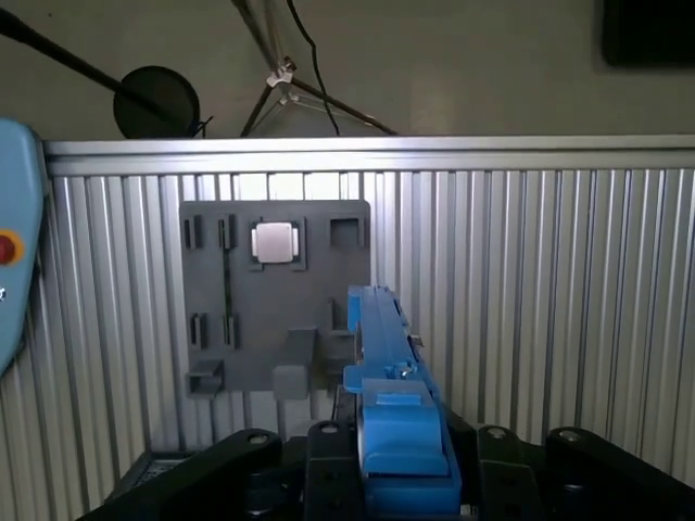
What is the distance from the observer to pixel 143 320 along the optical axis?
0.477m

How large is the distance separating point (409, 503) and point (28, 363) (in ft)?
1.738

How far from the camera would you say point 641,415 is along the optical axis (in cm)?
51.6

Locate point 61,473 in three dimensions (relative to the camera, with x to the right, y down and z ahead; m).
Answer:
(-0.332, 0.241, 0.494)

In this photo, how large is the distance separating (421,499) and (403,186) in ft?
1.320

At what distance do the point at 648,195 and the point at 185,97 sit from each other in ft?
3.708

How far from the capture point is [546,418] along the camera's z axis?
0.511 m

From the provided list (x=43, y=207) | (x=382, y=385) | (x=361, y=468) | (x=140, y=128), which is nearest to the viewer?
(x=361, y=468)

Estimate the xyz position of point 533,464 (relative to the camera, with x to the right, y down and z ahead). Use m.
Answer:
(0.050, 0.053, 0.113)

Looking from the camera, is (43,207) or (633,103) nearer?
(43,207)

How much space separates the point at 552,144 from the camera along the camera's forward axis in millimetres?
478

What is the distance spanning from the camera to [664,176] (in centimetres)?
48.7

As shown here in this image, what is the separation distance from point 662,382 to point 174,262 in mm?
589

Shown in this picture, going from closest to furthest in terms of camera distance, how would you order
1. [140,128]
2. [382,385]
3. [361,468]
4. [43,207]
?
[361,468]
[382,385]
[43,207]
[140,128]

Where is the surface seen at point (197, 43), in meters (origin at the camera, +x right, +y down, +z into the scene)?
(-0.421, -0.627, 1.199)

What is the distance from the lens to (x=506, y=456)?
10.2 centimetres

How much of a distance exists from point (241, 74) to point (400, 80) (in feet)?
1.479

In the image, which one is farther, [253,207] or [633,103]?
[633,103]

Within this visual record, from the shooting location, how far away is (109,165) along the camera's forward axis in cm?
46.0

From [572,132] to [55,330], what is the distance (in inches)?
53.21

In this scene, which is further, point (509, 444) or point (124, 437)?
point (124, 437)

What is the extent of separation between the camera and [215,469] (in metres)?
0.098

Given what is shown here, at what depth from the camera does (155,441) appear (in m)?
0.493
